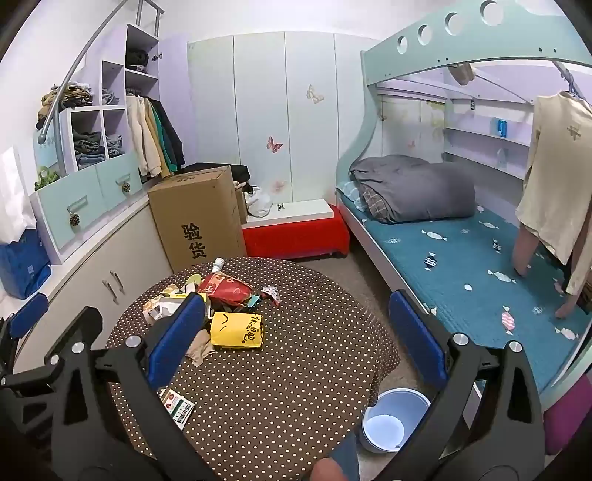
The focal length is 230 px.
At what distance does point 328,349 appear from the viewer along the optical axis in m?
0.354

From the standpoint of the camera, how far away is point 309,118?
5.476 ft

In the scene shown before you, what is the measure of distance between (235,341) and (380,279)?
1.388m

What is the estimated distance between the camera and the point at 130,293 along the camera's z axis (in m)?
0.824

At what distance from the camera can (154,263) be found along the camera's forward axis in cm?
110.1

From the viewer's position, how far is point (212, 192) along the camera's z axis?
3.639ft

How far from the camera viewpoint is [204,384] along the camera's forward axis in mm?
289

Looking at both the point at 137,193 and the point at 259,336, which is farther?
the point at 137,193

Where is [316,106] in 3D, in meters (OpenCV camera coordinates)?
(0.155, -0.968, 1.629)

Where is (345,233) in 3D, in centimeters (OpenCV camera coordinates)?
(36.3, 4.2, 172.0)

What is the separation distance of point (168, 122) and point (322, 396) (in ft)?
5.844

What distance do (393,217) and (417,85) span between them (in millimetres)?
1303

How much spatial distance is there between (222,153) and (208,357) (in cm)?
165.7

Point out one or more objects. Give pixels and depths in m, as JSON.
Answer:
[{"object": "bed", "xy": [463, 259], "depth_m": 0.949}]

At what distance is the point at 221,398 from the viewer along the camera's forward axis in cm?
26.9

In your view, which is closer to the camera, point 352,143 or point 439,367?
point 439,367

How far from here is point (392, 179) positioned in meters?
1.413

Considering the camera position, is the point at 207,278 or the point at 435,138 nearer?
the point at 207,278
